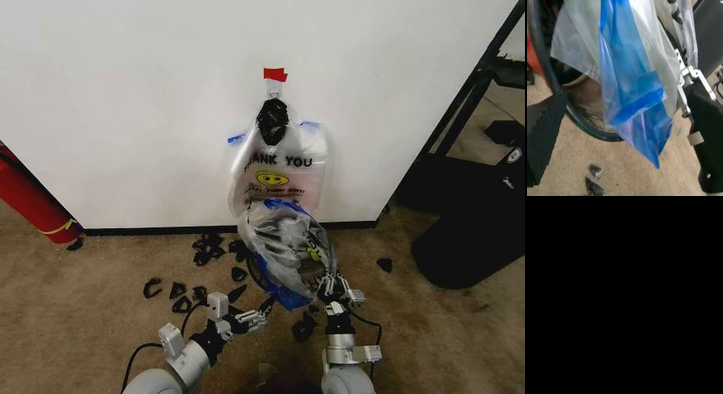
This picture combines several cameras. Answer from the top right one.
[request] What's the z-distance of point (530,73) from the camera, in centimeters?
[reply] 49.2 centimeters
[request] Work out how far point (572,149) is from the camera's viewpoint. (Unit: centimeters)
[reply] 46.6 centimeters
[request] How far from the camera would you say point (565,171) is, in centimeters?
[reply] 41.8 centimeters
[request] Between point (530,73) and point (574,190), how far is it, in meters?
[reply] 0.316 meters
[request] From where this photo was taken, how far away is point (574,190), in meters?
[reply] 0.406 meters
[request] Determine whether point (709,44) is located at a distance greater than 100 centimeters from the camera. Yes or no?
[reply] No
